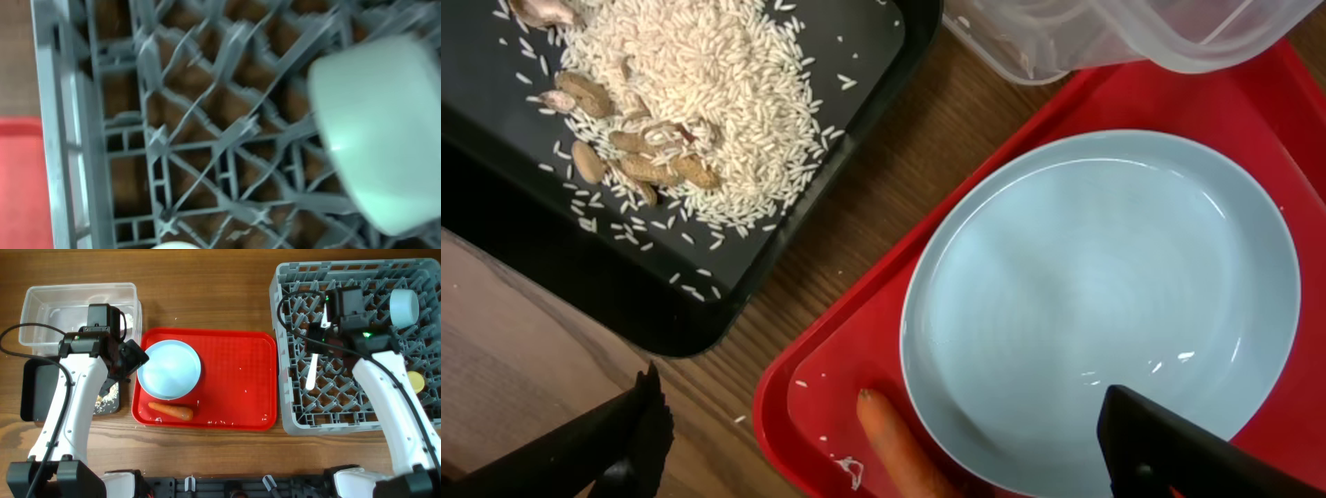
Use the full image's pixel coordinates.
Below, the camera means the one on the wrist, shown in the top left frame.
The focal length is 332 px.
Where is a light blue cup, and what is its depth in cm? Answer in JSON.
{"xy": [402, 132], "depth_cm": 14.9}
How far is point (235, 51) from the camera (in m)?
0.237
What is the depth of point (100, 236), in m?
0.224
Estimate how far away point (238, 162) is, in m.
0.261
